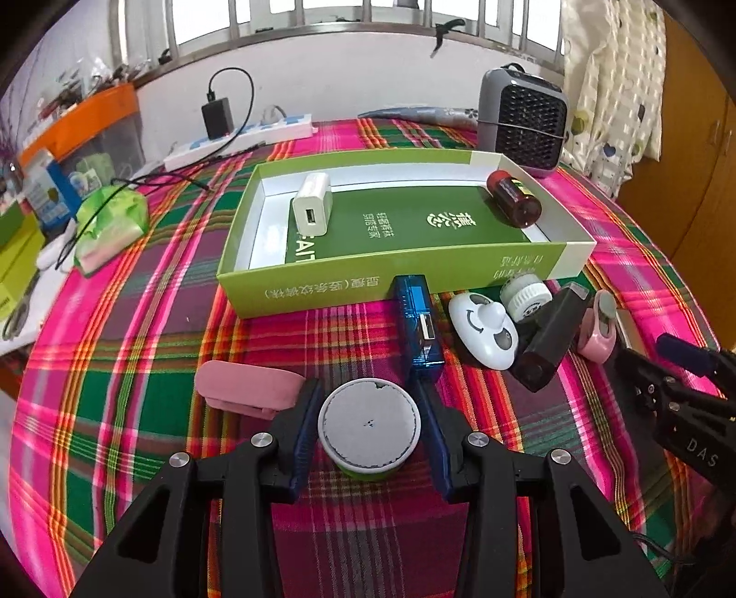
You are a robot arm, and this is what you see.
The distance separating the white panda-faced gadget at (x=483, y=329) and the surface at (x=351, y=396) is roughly 2.6 inches.
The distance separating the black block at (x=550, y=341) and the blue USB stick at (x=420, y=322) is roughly 2.5 inches.
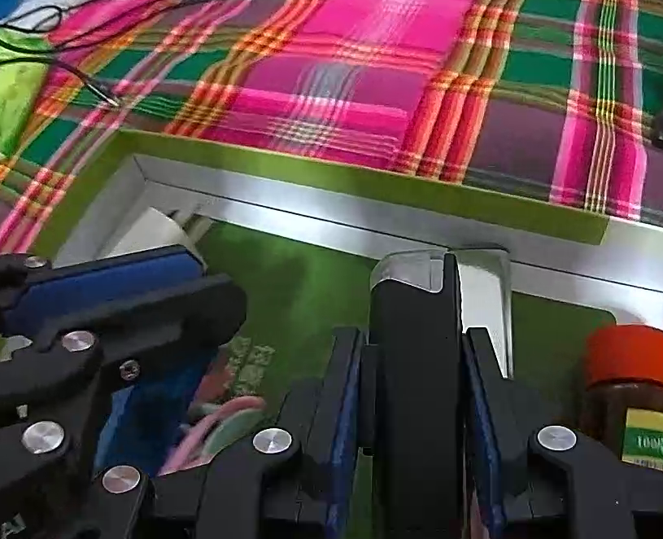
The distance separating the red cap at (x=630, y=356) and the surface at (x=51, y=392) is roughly 5.4 inches.
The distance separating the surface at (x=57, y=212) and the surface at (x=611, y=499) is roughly 8.2 inches.
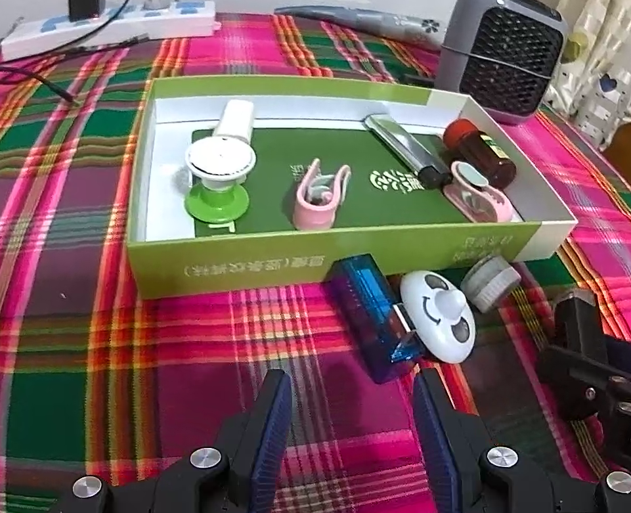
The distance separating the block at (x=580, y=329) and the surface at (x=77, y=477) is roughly 8.6 inches.
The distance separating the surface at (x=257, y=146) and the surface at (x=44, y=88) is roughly 8.7 inches.
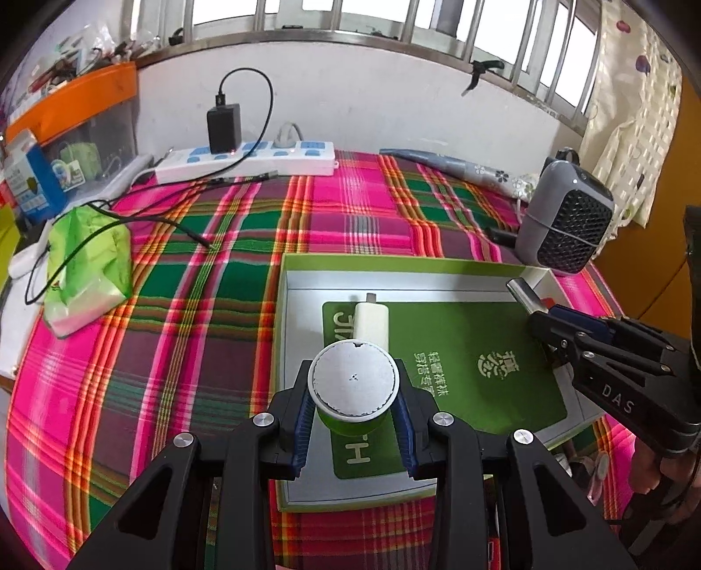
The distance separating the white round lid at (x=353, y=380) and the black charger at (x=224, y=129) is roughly 13.5 inches.
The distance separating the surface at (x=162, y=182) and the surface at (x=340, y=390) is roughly 14.5 inches.
